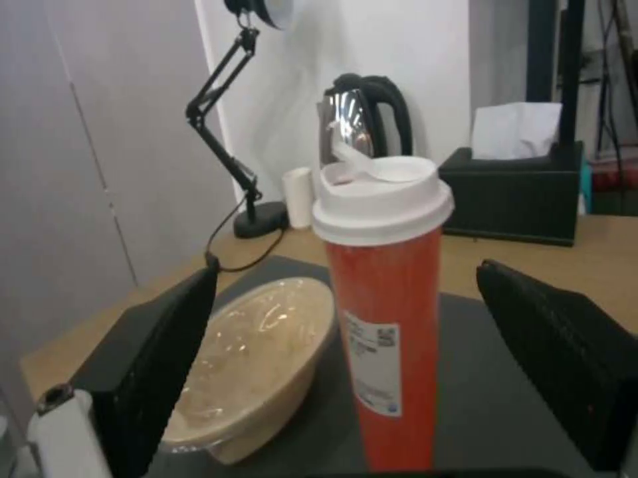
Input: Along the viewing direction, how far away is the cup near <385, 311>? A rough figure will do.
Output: 19 cm.
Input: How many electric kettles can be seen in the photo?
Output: There is one electric kettle.
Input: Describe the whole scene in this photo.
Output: A tall red cup with a white lid stands on a dark mat on a wooden table, next to a pale bowl with a shiny, see-through covering. Behind them are a black desk lamp, a small white cup, a shiny kettle and a black box with white tissue sticking out. Two dark gripper fingers reach in from the sides.
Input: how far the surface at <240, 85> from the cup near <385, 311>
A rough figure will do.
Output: 97 cm.
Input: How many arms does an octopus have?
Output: Eight
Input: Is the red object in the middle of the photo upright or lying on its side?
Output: It is standing upright.
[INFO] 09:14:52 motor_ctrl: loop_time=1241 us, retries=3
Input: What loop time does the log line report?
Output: 1241 us
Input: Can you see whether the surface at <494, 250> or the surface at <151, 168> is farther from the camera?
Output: The surface at <151, 168>.
